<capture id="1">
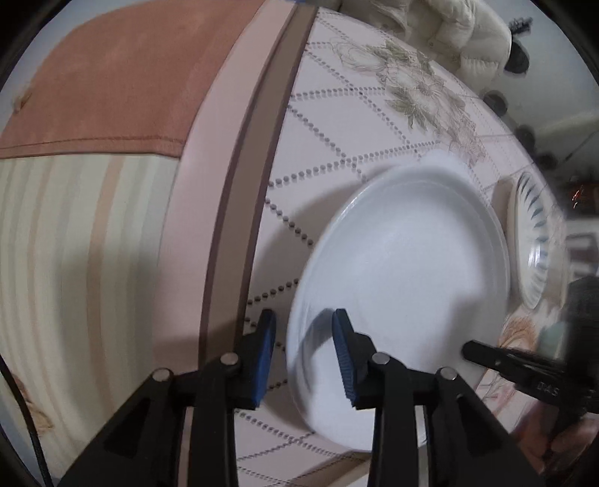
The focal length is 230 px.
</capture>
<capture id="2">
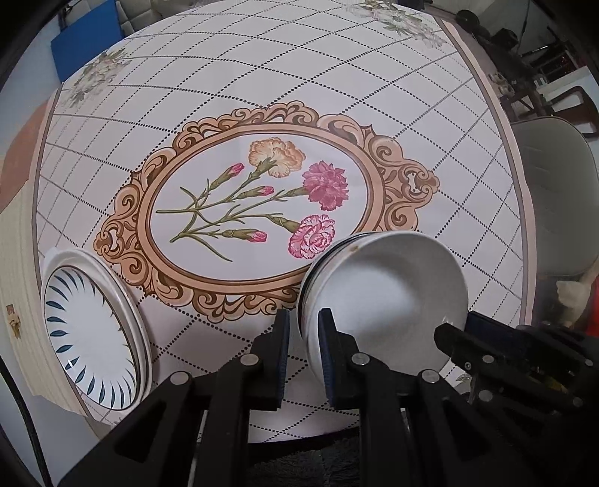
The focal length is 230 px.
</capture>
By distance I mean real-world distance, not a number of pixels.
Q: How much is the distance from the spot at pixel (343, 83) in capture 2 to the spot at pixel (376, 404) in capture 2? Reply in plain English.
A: Straight line: 284 mm.
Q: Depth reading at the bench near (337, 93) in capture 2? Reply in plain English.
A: About 206 mm from the camera.
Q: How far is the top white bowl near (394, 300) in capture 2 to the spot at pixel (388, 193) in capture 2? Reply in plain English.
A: The distance is about 111 mm.
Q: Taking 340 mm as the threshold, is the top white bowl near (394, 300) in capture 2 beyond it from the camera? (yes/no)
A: no
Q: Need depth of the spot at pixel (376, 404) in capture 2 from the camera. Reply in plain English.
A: Depth: 54 mm.
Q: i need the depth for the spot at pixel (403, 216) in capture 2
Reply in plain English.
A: 219 mm from the camera.
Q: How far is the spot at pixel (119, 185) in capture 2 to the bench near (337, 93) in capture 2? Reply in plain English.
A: About 266 mm apart.
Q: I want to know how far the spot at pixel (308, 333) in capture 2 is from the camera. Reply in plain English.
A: Looks like 138 mm.
